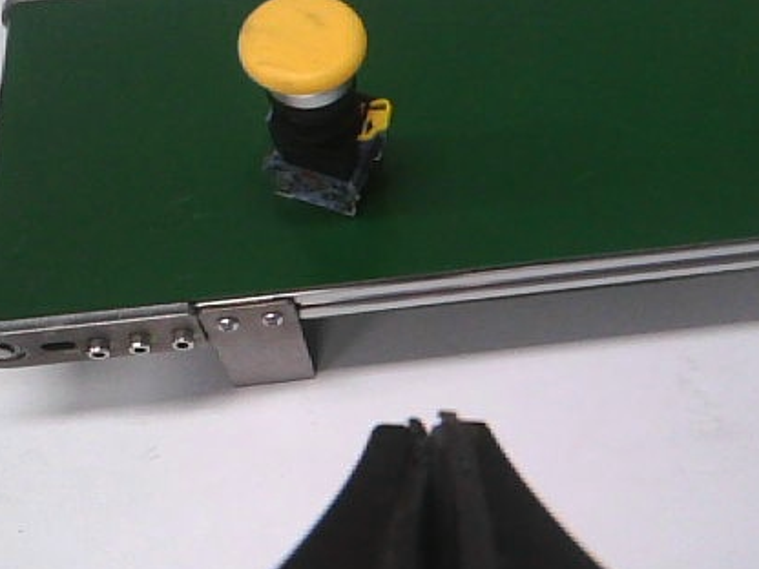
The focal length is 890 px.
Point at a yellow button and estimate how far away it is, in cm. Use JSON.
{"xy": [303, 42], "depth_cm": 26.9}
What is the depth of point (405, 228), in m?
0.321
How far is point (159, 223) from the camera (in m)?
0.322
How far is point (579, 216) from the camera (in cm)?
32.2
